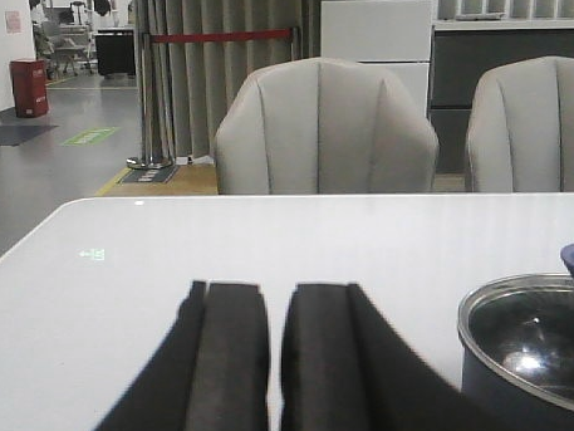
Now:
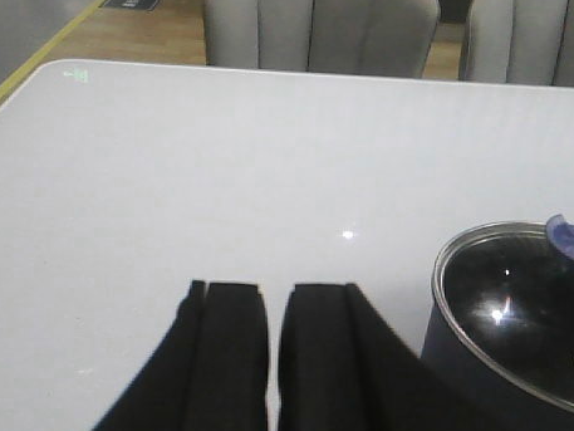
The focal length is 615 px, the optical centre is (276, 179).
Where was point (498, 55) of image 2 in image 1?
[501, 180]
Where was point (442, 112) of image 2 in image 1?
[452, 217]
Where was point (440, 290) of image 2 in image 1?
[467, 332]
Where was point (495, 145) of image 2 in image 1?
[509, 241]
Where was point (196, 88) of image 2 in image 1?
[210, 212]
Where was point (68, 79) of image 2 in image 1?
[88, 212]
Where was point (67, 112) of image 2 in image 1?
[86, 238]
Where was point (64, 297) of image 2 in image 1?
[80, 393]
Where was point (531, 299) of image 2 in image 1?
[562, 331]
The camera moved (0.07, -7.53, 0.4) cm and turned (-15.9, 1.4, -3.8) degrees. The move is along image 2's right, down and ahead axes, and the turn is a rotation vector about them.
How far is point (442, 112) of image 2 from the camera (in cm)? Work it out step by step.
In image 1: (452, 217)
Lens distortion: small
Without the rotation = (452, 217) rotated by (15.9, -1.4, 3.8) degrees = (442, 56)
Shift in y = 56 - 112 = -56 px
Pixels from centre = 56 - 179 = -123 px
Depth = (focal length * move down - pixels from centre * move ahead) / shift = (615 * (-7.53) - (-123) * 0.4) / (-56) = (-4630.95 - (-49.2)) / (-56) = -4581.75 / (-56) = 81.8 cm
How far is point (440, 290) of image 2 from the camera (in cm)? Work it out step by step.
In image 1: (467, 332)
Lens distortion: small
Without the rotation = (467, 332) rotated by (15.9, -1.4, 3.8) degrees = (440, 169)
Shift in y = 169 - 290 = -121 px
Pixels from centre = 169 - 179 = -10 px
Depth = (focal length * move down - pixels from centre * move ahead) / shift = (615 * (-7.53) - (-10) * 0.4) / (-121) = (-4630.95 - (-4)) / (-121) = -4626.95 / (-121) = 38.2 cm
